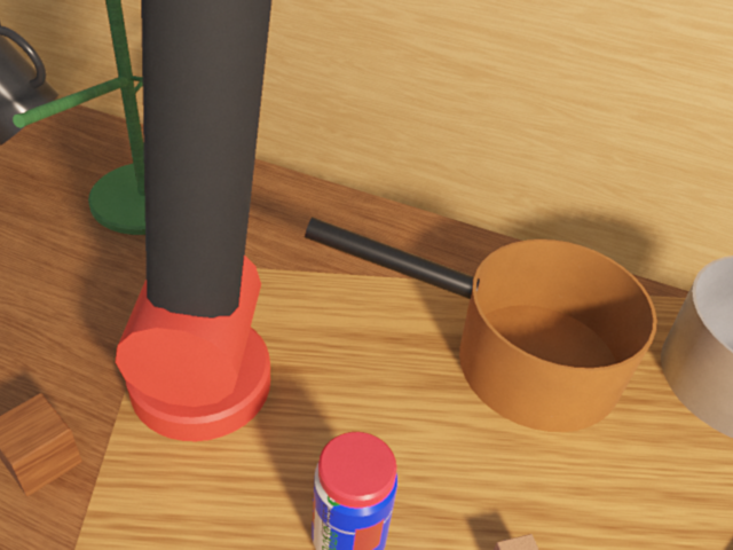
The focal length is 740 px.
> Checking: how far is the cube @ (33, 444) from my camera right now? (Unit: cm) Leave out the unit.
59.7
> Which is closest to the camera between the spot at (379, 449) and the spot at (191, 437)?
spot at (379, 449)
> Estimate depth: the spot at (254, 187). (Unit: cm) Leave out the unit.
94.3
> What's the spatial distance between the jar @ (354, 493) and the cube @ (33, 444)? (Unit: cm) Leave out the unit.
27.3
> How far is the jar @ (354, 493) from where the picture was taken? (Unit: cm) Leave out the unit.
52.1
